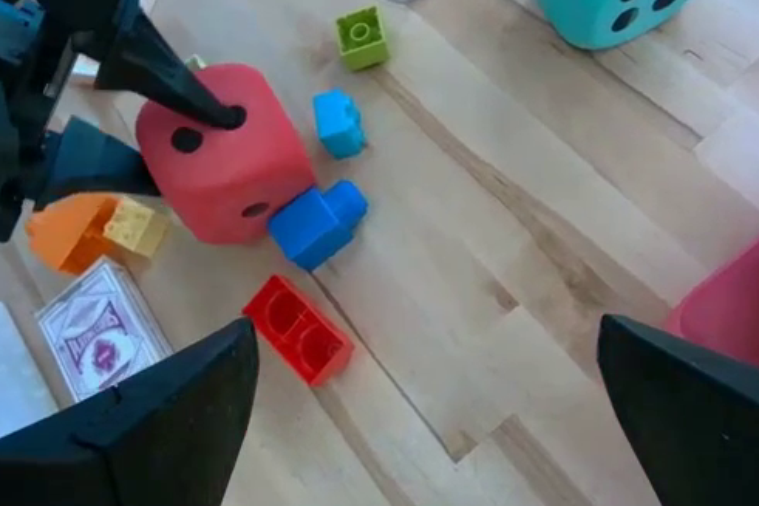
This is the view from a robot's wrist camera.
pointing at the red die: required horizontal and vertical move
Answer in m. Positive means right and down.
-0.104, -0.014
Along the direction of approach, how far does the red die lie ahead of the tips? Answer in m.
0.183
Check the distance from my fingertips to the card. Answer in m.
0.311
